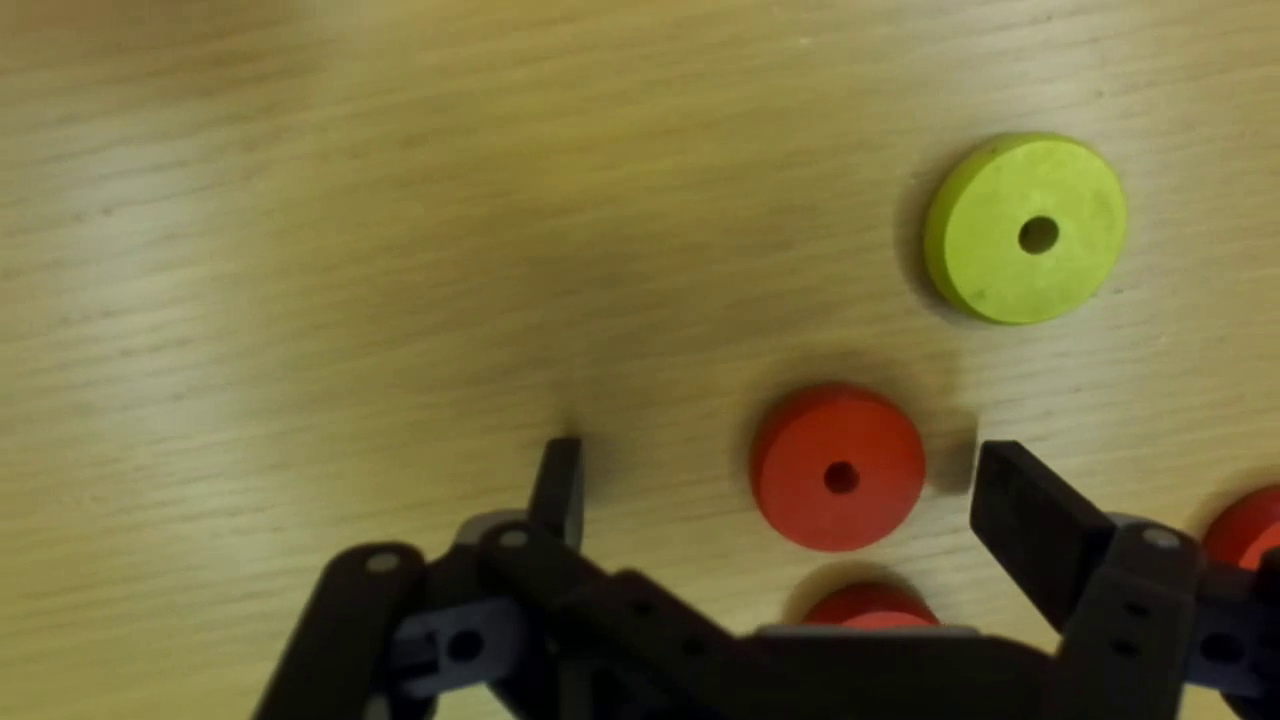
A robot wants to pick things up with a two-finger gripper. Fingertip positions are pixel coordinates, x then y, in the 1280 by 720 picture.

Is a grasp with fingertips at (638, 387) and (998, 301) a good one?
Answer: No

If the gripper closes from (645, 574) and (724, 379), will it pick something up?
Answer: No

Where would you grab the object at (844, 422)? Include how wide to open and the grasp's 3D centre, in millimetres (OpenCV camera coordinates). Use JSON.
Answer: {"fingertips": [[715, 528], [952, 390]], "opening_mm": 60, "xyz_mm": [41, 22, 162]}

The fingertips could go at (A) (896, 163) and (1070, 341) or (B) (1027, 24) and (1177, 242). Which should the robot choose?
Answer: A

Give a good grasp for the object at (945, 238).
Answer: [[956, 364], [1076, 75]]

